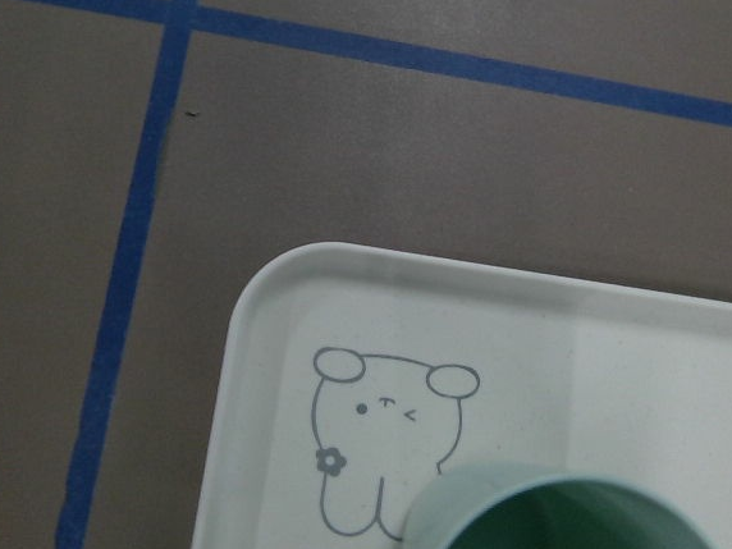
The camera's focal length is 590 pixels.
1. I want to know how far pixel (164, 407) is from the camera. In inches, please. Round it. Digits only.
8
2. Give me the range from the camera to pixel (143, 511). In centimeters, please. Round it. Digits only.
20
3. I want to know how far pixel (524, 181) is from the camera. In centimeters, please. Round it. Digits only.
23
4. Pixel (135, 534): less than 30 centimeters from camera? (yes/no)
yes
